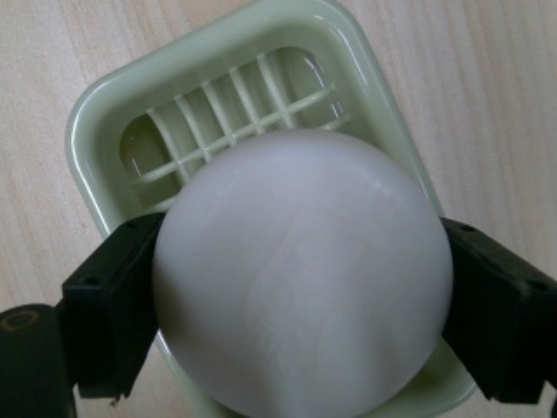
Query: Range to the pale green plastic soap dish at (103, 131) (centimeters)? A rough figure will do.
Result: 10 cm
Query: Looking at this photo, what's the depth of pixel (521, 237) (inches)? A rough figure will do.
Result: 5 in
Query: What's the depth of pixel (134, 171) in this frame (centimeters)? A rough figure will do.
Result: 11 cm
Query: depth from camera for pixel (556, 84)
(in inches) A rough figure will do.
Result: 5 in
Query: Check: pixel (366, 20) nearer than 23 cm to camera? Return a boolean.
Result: True
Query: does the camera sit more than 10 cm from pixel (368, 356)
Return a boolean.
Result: False
